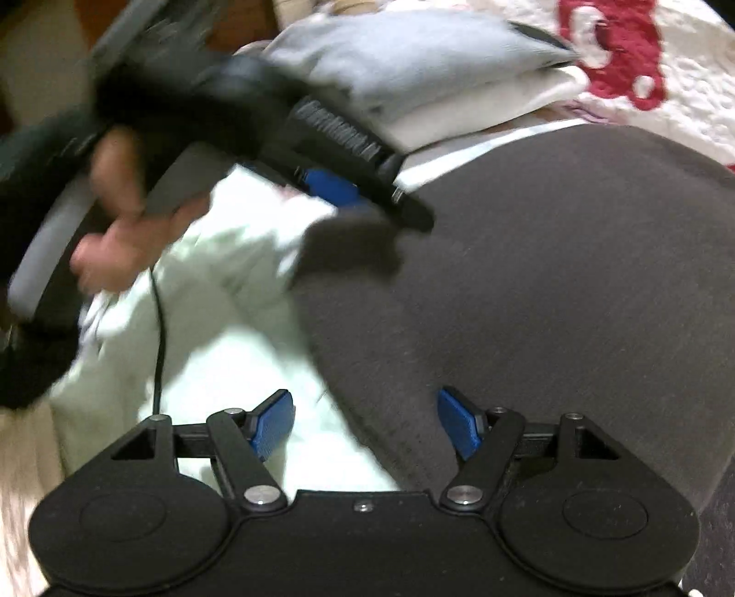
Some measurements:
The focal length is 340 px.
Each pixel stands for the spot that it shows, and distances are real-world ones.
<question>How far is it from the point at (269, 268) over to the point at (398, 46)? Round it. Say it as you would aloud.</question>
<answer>twenty-five centimetres</answer>
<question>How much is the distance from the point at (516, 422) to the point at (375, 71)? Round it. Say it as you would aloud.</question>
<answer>thirty centimetres</answer>
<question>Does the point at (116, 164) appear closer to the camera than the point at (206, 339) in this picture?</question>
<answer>yes</answer>
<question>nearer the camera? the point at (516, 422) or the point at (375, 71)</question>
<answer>the point at (516, 422)</answer>
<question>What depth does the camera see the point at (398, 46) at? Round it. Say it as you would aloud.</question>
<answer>twenty-six centimetres</answer>
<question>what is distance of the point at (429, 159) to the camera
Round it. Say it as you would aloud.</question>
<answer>thirty-three centimetres</answer>
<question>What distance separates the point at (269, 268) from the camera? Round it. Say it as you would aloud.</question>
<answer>twenty-five centimetres</answer>
